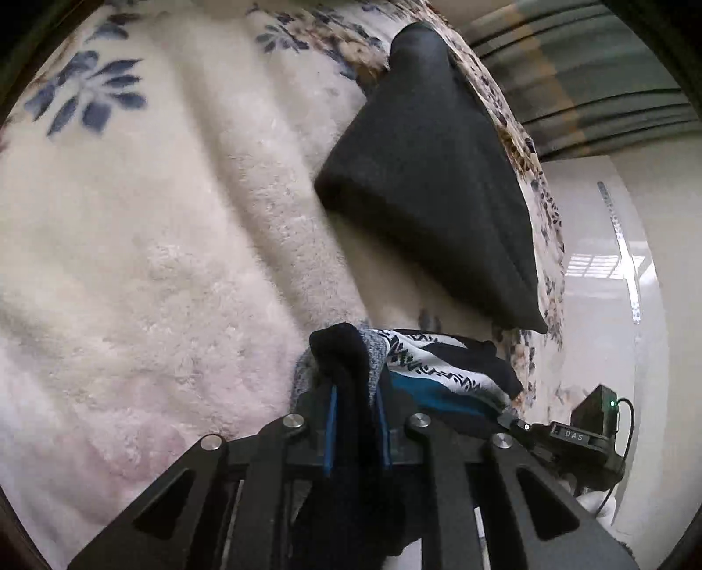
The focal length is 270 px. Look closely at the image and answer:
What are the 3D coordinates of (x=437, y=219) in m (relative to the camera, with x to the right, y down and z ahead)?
(0.049, -0.046, 0.146)

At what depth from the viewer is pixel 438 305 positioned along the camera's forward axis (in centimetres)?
19.1

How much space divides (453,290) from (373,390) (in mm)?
136

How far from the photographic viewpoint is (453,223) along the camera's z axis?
15.5cm

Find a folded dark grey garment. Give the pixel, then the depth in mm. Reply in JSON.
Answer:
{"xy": [439, 176], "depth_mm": 150}

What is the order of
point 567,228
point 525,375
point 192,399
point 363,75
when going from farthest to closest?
point 567,228
point 525,375
point 363,75
point 192,399

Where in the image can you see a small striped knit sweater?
[439, 373]

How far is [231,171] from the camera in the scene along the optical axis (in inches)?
3.80

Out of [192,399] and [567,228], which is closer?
[192,399]

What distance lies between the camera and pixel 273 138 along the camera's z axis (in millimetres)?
110

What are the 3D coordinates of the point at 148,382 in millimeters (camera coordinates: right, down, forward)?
(-71, 29, 68)

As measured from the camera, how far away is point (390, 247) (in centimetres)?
16.0

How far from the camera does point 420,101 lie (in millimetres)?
147

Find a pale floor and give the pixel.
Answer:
(614, 307)

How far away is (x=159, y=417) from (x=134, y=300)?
1.65 inches

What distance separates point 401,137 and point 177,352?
0.511ft

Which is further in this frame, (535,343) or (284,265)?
(535,343)

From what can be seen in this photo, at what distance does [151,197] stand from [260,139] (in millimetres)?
59

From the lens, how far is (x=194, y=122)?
0.273ft

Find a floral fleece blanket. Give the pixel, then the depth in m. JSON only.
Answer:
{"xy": [154, 219], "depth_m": 0.074}

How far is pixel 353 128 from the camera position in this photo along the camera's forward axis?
131 mm
